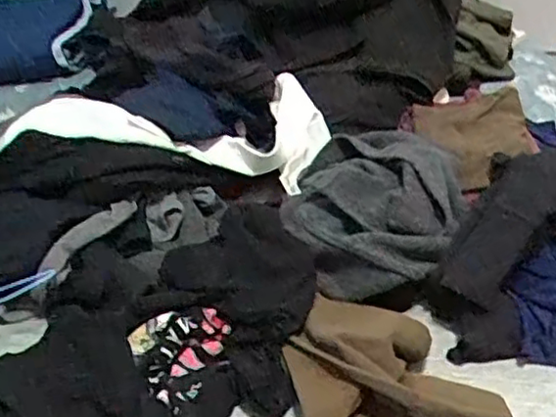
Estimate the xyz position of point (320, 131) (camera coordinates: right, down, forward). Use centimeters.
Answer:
(6.8, -12.2, 108.0)

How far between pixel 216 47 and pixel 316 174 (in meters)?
0.355

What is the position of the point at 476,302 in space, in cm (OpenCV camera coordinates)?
(23.0, 10.9, 77.9)

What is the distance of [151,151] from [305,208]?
9.85 inches

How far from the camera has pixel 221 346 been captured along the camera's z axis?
2.509 feet

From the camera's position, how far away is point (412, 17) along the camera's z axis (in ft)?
4.404

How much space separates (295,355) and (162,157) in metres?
0.376

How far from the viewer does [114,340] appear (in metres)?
0.787

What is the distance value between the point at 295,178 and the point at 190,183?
0.152m

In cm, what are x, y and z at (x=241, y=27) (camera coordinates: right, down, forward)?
(-5.9, -29.3, 111.1)

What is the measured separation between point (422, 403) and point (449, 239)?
242mm

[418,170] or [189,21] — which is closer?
[418,170]

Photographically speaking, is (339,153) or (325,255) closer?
(325,255)

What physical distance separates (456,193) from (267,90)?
376 millimetres

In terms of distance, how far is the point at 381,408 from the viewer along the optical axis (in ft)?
2.151

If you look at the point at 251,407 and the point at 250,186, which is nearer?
the point at 251,407

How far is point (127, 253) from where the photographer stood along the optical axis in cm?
91.2

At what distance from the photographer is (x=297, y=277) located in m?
0.798

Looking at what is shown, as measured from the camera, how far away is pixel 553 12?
1417 millimetres

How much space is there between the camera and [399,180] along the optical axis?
871 mm

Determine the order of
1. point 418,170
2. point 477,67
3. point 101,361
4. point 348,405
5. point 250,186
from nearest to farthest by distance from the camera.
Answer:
point 348,405, point 101,361, point 418,170, point 250,186, point 477,67

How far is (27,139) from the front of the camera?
93.4 cm

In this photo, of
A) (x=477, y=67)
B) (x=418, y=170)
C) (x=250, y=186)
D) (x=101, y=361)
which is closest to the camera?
(x=101, y=361)
